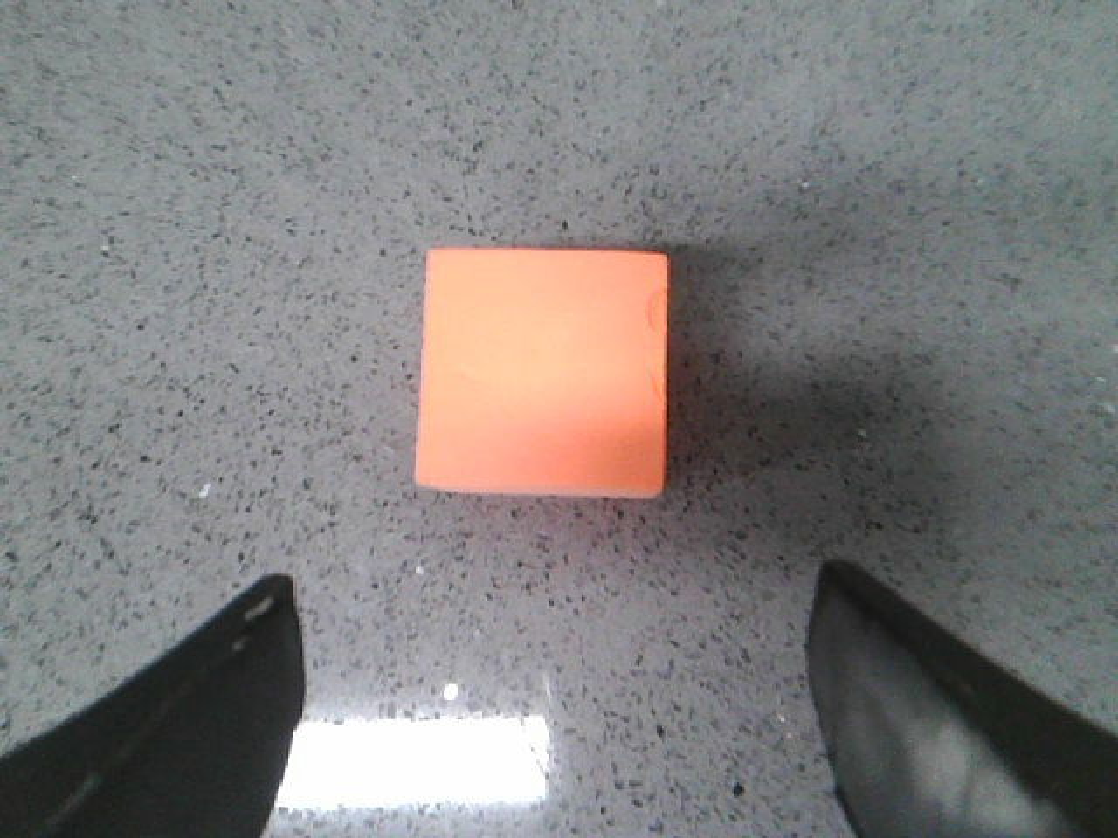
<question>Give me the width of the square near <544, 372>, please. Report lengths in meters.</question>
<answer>about 0.060 m</answer>
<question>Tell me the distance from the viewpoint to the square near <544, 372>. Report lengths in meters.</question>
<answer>about 0.211 m</answer>
